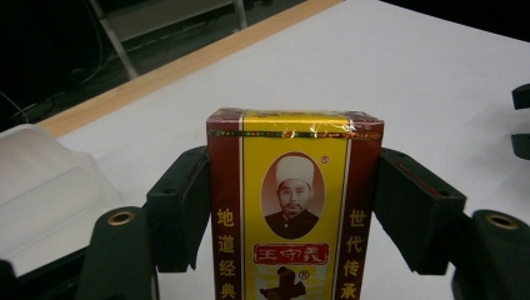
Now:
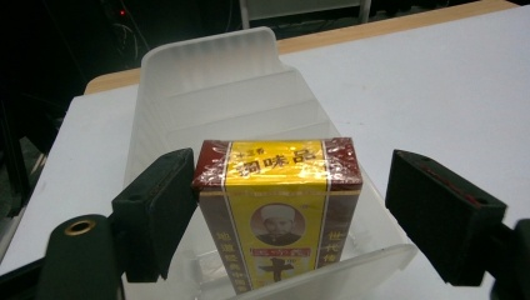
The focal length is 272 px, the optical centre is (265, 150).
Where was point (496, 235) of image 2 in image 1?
on the gripper
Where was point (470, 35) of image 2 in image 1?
[298, 43]
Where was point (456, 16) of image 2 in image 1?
[289, 21]
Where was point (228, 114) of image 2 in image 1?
[13, 238]
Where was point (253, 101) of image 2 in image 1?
[44, 212]
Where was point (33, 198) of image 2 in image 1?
out of view
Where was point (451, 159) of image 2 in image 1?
hidden
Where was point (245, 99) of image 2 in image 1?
[30, 214]
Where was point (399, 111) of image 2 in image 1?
hidden
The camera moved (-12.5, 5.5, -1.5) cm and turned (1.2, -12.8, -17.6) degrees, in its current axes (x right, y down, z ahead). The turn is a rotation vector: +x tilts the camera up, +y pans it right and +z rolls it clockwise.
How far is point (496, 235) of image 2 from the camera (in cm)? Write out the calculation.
In image 1: it moves with the camera, so can't triangulate
Depth ≈ 6.5 cm
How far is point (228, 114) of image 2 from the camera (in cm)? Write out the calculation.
In image 1: (13, 238)
Lens distortion: small
With the camera's turn undone = (13, 238) rotated by (-1.2, 12.8, 17.6) degrees = (94, 170)
Shift in x = 94 − 228 = -134 px
Pixels from centre = 94 − 265 = -171 px
Depth = (focal length × move right − pixels from centre × move ahead) / shift = (272 × (-12.5) − (-171) × (-1.5)) / (-134) = (-3400 − 256.5) / (-134) = -3656.5 / (-134) = 27.3 cm
